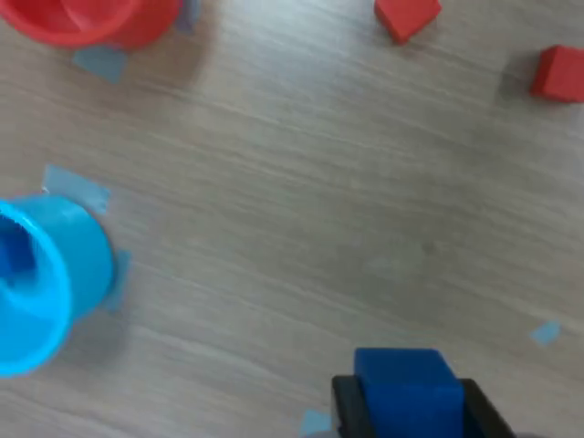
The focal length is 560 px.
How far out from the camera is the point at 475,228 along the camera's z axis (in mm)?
337

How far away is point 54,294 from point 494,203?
0.286m

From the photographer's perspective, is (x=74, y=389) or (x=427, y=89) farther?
(x=74, y=389)

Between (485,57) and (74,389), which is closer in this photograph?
(485,57)

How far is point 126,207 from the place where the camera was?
0.362m

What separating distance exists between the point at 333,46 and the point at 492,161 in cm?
11.5

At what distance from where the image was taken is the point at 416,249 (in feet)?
1.128

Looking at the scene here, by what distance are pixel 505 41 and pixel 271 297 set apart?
206mm

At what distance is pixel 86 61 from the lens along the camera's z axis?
13.71 inches

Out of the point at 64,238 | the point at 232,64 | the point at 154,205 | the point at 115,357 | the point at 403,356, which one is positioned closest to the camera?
the point at 403,356

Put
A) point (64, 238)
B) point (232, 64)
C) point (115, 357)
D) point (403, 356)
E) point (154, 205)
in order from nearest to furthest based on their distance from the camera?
point (403, 356) < point (64, 238) < point (232, 64) < point (154, 205) < point (115, 357)

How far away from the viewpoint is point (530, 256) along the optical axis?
33.7 cm

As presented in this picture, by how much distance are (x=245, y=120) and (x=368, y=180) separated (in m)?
0.084

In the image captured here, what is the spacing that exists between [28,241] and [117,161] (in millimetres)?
79

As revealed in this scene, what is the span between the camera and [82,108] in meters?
0.354

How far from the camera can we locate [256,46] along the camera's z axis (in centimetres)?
33.4

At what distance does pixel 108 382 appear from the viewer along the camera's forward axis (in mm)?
387

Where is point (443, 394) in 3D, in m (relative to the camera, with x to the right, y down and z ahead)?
(0.037, 0.043, 0.139)

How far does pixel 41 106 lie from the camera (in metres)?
0.357

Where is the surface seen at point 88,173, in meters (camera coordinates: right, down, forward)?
(-0.131, -0.030, 0.361)

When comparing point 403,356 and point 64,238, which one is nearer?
point 403,356

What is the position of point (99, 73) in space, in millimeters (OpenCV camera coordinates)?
(-118, -91, 349)

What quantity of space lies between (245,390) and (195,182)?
143 mm
